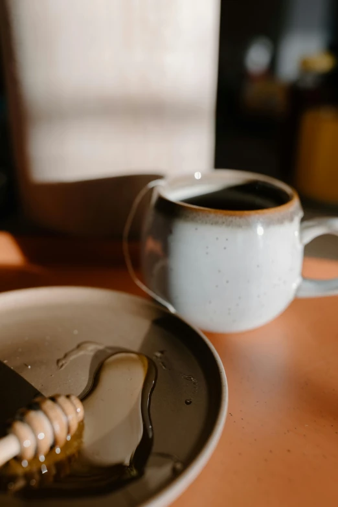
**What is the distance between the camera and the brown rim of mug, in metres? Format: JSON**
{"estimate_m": 0.406}

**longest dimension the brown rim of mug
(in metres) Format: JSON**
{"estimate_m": 0.085}

